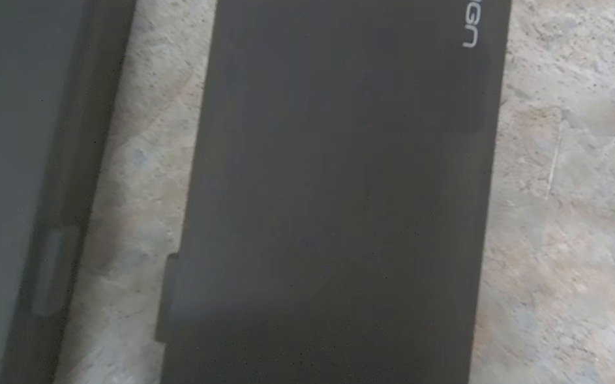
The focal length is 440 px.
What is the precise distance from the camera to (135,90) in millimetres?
119

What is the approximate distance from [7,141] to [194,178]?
1.42 inches

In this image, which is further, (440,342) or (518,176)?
(518,176)

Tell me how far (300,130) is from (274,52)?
0.67 inches

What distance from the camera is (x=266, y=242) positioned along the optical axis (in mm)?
95

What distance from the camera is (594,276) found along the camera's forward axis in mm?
121

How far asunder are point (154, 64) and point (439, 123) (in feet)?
0.245

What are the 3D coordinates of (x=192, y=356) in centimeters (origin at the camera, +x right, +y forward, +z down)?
(-2.2, 9.2, 3.1)

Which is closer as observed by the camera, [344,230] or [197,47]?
[344,230]

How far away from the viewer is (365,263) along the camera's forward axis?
3.78 inches

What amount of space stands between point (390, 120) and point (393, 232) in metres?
0.024

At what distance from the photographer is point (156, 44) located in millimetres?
119

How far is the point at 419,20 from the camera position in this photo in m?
0.098

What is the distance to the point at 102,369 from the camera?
0.383 feet

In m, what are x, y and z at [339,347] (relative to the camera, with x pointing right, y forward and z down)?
(0.007, 0.094, 0.031)

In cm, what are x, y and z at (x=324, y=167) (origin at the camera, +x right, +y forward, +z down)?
(0.4, 9.7, -0.5)

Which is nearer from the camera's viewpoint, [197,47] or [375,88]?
[375,88]

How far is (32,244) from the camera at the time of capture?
95 mm

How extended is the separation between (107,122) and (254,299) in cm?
5.8

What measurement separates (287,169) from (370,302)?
0.107ft

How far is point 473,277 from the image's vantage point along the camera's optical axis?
0.097 metres
